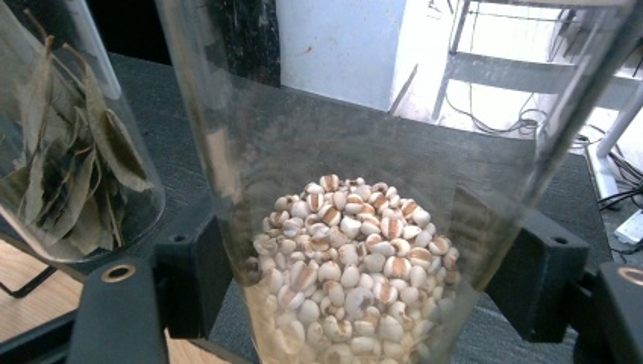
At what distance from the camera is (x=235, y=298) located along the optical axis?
13.2 centimetres

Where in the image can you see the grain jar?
(357, 257)

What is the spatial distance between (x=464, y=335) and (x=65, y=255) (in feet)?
0.590

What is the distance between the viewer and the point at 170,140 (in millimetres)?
230

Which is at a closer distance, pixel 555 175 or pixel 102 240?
pixel 102 240

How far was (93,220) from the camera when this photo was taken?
0.480ft

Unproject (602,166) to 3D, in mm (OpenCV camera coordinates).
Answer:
(1299, -71, 1505)

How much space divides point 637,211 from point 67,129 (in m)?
1.777

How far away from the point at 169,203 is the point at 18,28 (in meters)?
0.101

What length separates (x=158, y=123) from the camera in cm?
24.7

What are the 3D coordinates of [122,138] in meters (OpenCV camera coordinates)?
(-0.086, -0.019, 0.143)

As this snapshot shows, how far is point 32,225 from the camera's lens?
0.143m

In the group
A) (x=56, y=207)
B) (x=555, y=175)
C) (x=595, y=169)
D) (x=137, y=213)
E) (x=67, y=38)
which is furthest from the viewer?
(x=595, y=169)

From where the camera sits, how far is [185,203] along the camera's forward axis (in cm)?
18.4

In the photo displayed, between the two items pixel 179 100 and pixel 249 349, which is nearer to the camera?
pixel 249 349

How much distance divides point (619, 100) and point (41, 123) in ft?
6.343

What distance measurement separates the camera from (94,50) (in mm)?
125

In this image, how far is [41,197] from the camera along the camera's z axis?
0.132 metres
